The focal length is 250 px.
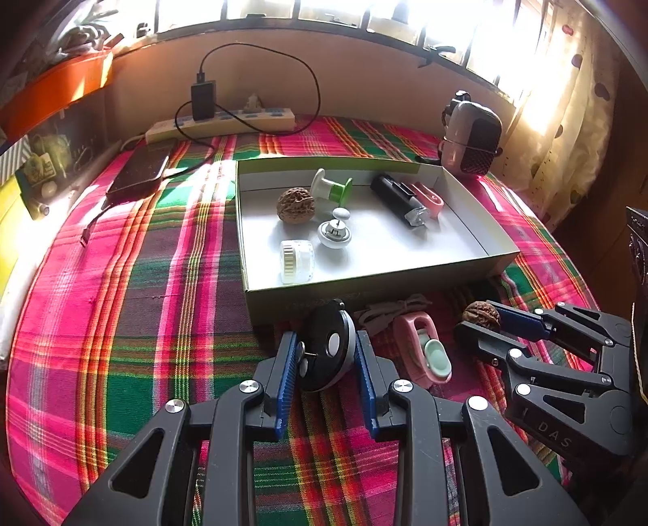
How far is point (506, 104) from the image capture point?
454mm

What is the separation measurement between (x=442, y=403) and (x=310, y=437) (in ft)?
0.23

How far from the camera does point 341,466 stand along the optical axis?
0.10 meters

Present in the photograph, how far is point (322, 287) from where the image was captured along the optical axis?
129 mm

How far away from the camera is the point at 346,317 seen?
0.11 meters

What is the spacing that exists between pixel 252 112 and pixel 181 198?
0.795 feet

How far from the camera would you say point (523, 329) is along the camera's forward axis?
12.6cm

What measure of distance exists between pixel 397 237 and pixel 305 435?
0.17 m

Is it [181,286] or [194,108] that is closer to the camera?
[181,286]

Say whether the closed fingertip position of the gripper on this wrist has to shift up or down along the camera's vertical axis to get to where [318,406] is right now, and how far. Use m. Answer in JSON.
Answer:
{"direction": "down", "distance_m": 0.035}

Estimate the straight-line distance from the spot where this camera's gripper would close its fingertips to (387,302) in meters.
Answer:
0.05

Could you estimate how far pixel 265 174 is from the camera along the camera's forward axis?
21.7cm

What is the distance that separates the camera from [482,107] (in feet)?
0.85

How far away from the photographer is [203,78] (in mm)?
275

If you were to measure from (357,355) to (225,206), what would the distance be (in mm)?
177

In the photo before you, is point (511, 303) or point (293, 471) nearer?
point (293, 471)

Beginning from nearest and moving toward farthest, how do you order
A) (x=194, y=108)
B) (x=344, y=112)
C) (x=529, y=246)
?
(x=529, y=246) → (x=194, y=108) → (x=344, y=112)

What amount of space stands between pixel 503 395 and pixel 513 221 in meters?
0.29

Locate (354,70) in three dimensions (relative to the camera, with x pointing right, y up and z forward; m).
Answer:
(0.064, 0.420, 0.383)

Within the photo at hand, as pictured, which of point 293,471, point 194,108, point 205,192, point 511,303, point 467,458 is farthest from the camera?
point 194,108

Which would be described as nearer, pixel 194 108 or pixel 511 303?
pixel 511 303

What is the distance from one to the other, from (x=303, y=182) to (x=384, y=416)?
219 mm

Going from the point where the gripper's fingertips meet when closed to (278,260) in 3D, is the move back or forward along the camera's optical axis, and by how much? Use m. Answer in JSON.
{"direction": "forward", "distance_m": 0.045}

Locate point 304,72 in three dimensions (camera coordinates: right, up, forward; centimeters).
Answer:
(-3.8, 39.9, 37.2)

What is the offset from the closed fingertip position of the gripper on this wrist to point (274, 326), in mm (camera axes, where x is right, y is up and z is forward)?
(-29, 4, 15)

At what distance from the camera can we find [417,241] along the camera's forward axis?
0.21 m

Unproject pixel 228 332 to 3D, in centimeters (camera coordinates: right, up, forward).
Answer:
(-5.7, -3.4, 13.8)
